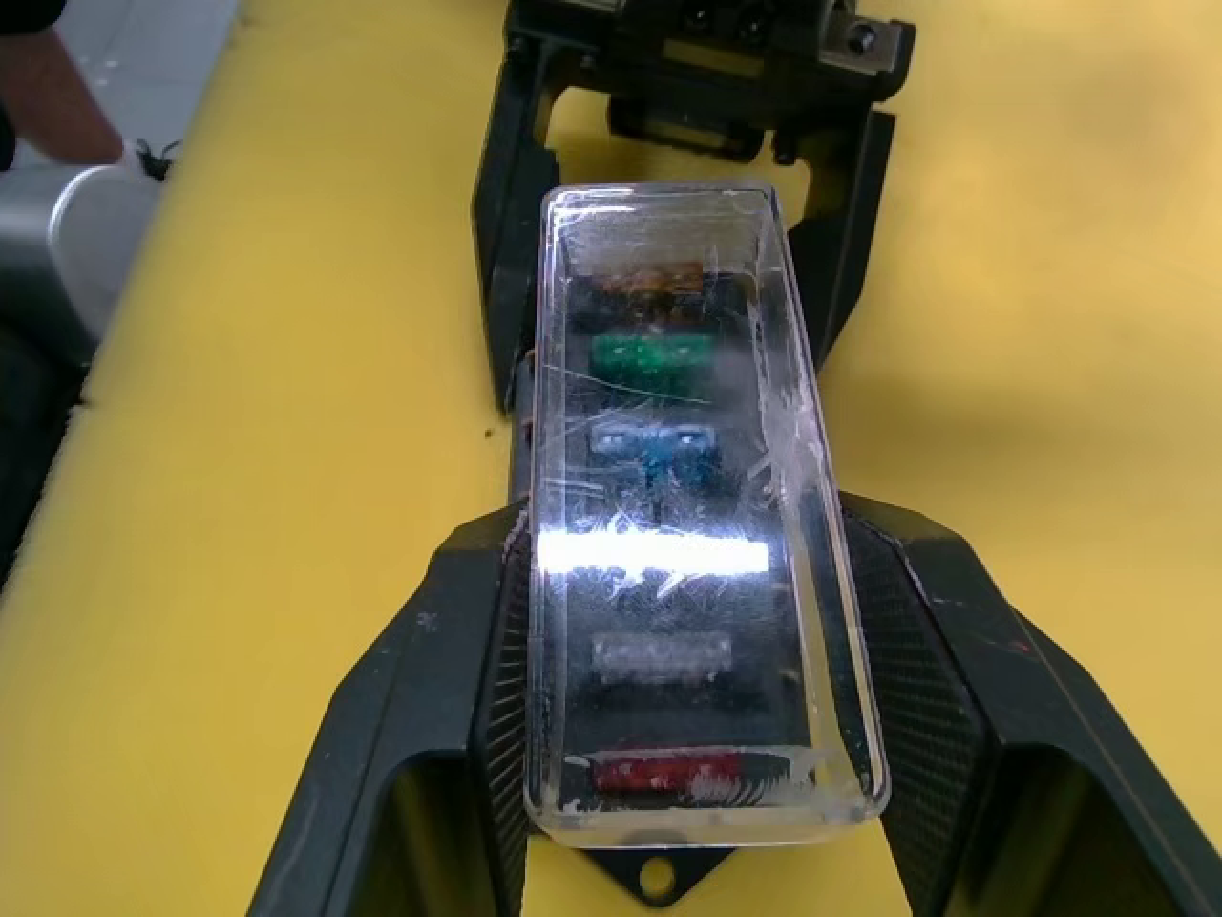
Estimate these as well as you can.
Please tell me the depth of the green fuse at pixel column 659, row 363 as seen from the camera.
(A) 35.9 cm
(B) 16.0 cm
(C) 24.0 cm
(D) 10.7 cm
(D)

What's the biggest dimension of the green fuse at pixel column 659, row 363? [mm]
17 mm.

